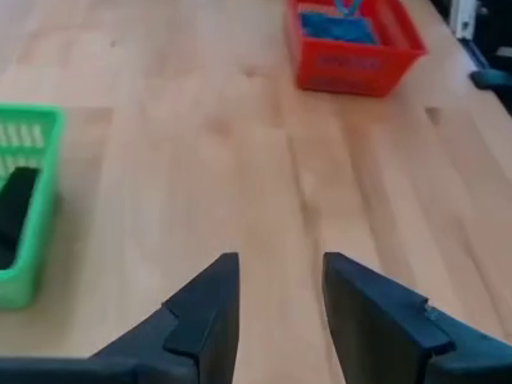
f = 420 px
Operator: whats the distance to the red basket located at (338,67) from the gripper fingers
Spell it out.
Robot: Twenty-nine centimetres
